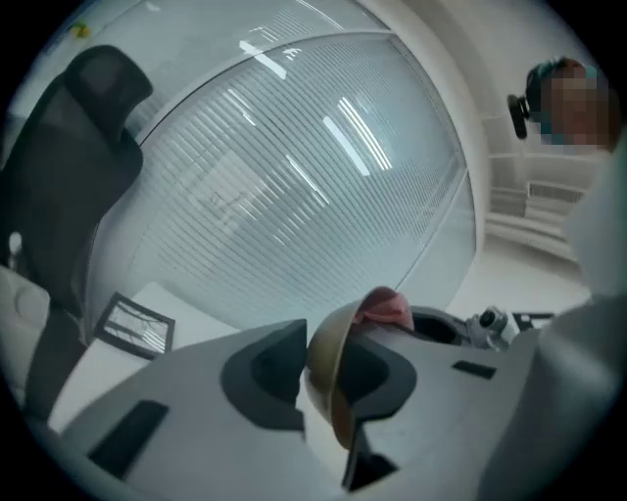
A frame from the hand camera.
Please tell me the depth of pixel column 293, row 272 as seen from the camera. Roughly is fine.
Maybe 18 in.
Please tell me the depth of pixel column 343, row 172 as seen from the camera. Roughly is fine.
Maybe 17 in.
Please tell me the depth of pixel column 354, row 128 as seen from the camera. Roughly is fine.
Maybe 16 in.
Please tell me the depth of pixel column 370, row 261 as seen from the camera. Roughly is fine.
Maybe 22 in.
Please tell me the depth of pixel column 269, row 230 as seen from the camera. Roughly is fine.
Maybe 16 in.
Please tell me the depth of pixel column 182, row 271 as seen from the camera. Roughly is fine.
Maybe 13 in.
